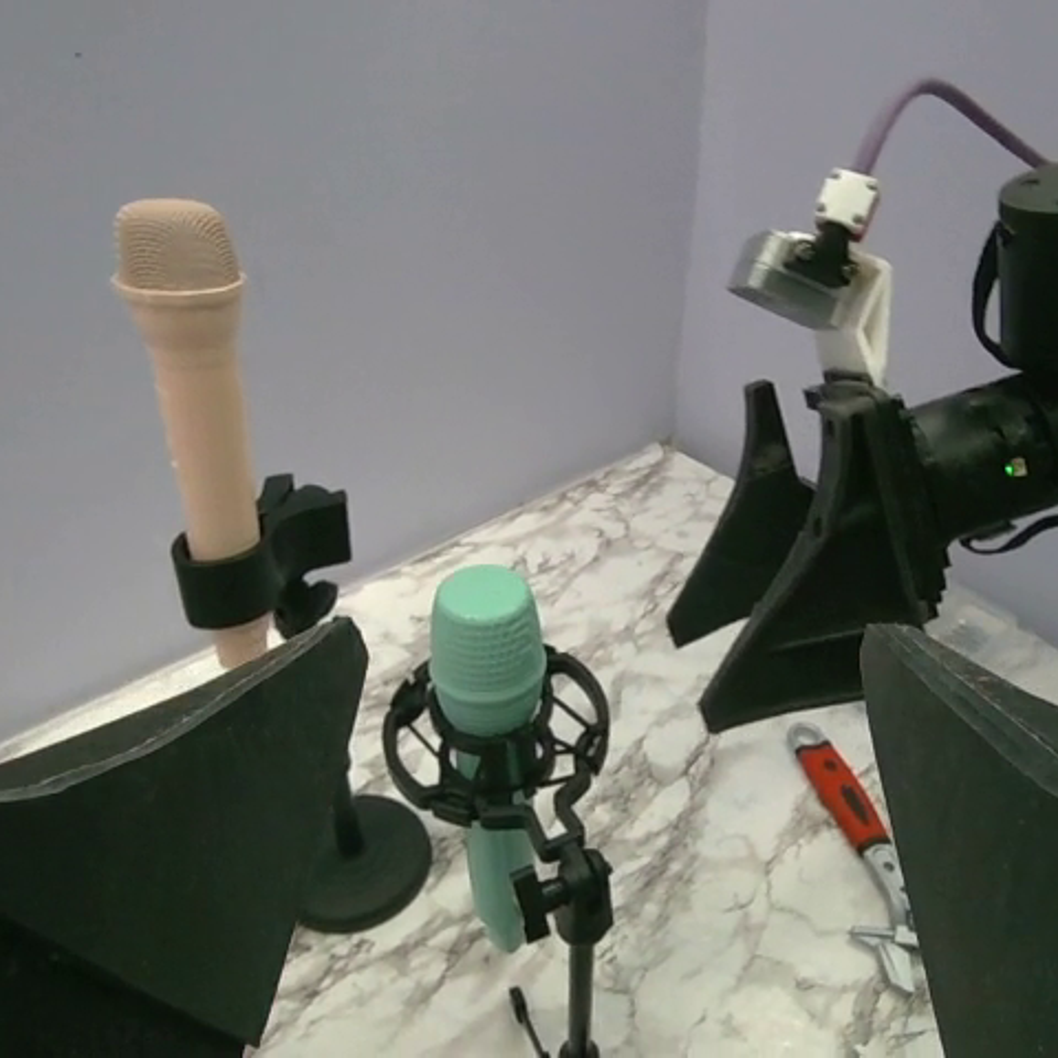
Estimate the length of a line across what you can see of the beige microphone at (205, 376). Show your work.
Physical size ≈ 16.4 cm
Endpoints: (155, 199), (254, 546)
Size in pixels = √((254 - 155)² + (546 - 199)²) = 361 px
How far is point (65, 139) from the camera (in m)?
0.564
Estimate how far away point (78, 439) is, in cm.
65.3
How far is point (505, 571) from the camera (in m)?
0.337
